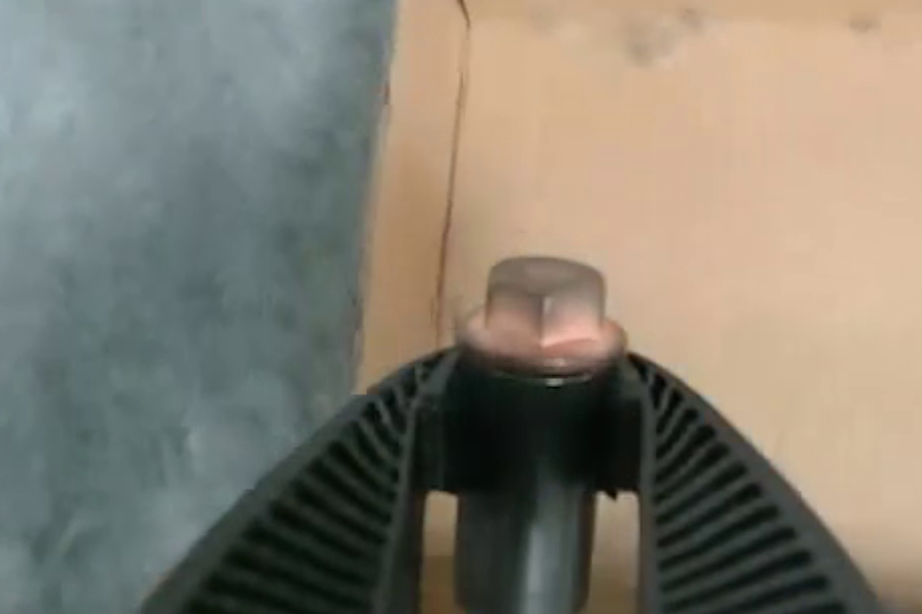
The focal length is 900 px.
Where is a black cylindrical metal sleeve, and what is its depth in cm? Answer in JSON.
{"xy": [534, 431], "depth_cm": 11.0}
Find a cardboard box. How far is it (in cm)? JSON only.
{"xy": [862, 129], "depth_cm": 20.5}
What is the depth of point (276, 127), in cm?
21.7
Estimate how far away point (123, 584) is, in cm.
19.1
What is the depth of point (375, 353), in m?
0.165
